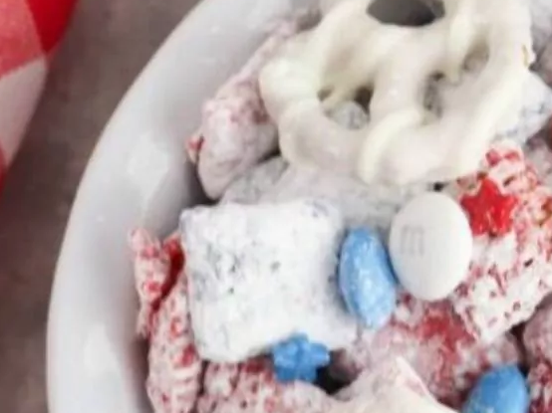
Q: How long would a straight line from the blue candy seen at (367, 278) to the scattered candy seen at (429, 246) be? A rough figure will do. Tell me briefly.
A: Somewhere around 1 cm.
Q: Checking: how far is the white chocolate covered pretzel seen at (403, 72) from the red coated cereal piece seen at (517, 250)? A rough figure will do. Tell me briefly.
A: Roughly 3 cm.
Q: In this picture, how far from the camera is the blue candy seen at (367, 278)? A rough figure will do. Tell me briefly.
A: 30 cm from the camera.
Q: Can you tell how far the white chocolate covered pretzel seen at (403, 72) is from the camera? A rough figure will do. Tell me briefly.
A: Its depth is about 31 cm.
Q: How far back from the lens is the red coated cereal piece seen at (517, 250)? A rough figure will do. Tell me briefly.
A: Around 30 cm.
